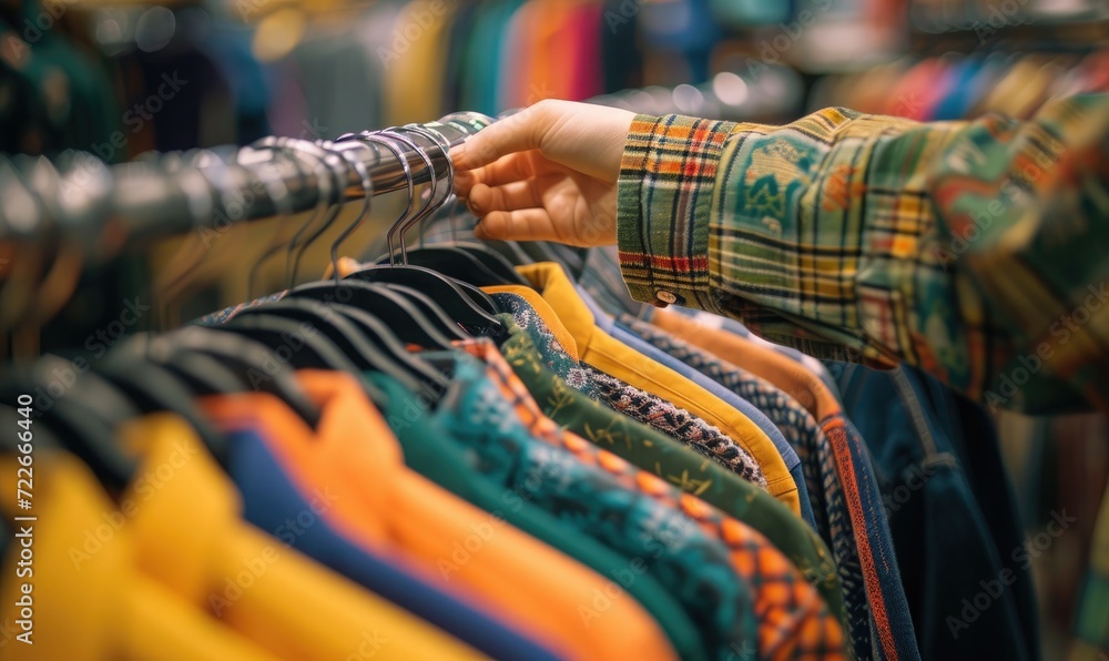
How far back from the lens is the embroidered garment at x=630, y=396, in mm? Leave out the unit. 821
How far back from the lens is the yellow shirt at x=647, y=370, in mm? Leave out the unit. 831
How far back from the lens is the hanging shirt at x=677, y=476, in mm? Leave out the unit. 692
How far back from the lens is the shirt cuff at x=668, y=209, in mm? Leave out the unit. 820
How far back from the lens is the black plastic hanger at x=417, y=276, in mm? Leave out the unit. 778
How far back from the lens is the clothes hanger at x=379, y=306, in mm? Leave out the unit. 723
